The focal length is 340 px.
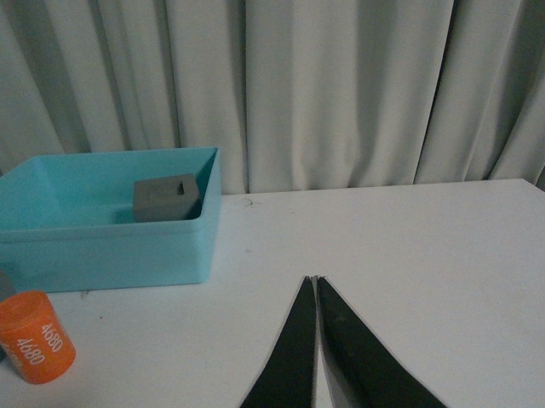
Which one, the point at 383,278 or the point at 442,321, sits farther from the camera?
the point at 383,278

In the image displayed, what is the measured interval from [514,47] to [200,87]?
50.0cm

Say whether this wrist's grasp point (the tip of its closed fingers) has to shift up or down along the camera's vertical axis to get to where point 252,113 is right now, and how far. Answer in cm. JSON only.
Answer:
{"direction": "up", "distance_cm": 17.8}

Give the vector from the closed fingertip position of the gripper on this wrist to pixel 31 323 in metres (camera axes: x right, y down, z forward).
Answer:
(-0.219, 0.078, 0.192)

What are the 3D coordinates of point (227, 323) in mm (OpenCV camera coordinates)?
(-51, 132, 387)

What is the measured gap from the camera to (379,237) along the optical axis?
20.33 inches

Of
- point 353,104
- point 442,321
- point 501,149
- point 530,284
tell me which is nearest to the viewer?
point 442,321

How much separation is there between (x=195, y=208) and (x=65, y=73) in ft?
1.012

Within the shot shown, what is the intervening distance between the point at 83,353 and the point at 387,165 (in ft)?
1.816

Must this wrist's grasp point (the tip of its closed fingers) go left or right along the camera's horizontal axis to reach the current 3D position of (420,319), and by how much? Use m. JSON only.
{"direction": "right", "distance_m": 0.160}

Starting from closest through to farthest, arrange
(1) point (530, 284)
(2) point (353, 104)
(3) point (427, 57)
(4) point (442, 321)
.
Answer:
(4) point (442, 321)
(1) point (530, 284)
(3) point (427, 57)
(2) point (353, 104)

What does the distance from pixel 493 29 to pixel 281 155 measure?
1.214 ft

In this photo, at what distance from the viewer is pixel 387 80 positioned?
1.748ft

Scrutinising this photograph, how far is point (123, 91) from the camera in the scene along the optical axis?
528 mm

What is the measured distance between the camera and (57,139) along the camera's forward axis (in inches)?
22.77

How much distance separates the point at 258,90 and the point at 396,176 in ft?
1.017

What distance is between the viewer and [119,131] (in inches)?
22.61

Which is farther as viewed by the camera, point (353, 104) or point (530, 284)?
point (353, 104)

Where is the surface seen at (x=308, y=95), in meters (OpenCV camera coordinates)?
(0.058, -0.183, 0.549)

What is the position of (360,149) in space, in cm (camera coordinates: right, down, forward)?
(16.1, -10.8, 62.1)

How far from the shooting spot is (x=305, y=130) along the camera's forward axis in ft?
1.915

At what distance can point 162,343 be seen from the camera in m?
0.365

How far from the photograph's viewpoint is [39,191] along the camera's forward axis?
1.851 ft

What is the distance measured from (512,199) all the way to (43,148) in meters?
0.828

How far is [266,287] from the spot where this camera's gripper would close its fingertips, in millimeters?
342

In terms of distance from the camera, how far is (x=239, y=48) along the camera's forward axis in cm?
51.7

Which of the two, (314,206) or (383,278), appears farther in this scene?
(314,206)
